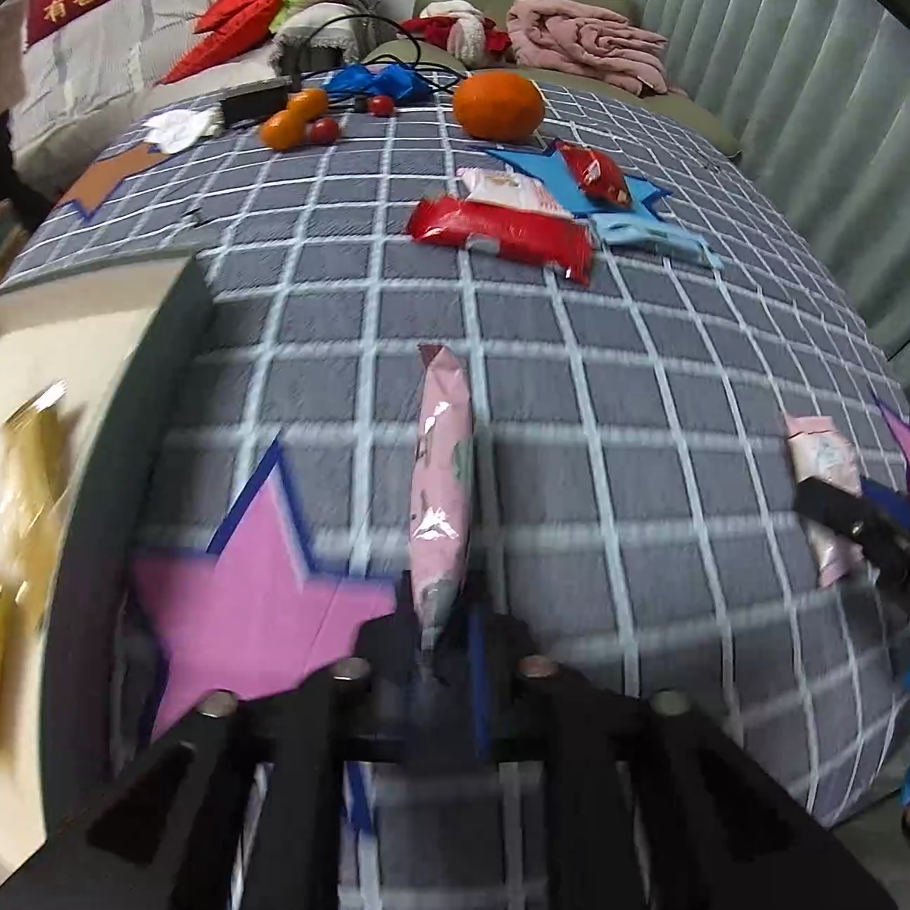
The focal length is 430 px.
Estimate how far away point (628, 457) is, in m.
0.152
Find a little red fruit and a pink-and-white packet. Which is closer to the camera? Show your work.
Little red fruit: pixel (323, 133), depth ~ 23.7 cm
Pink-and-white packet: pixel (440, 476), depth ~ 11.1 cm
Depths: 11.1 < 23.7
Closer: pink-and-white packet
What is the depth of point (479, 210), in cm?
18.3
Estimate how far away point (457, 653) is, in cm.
11.4
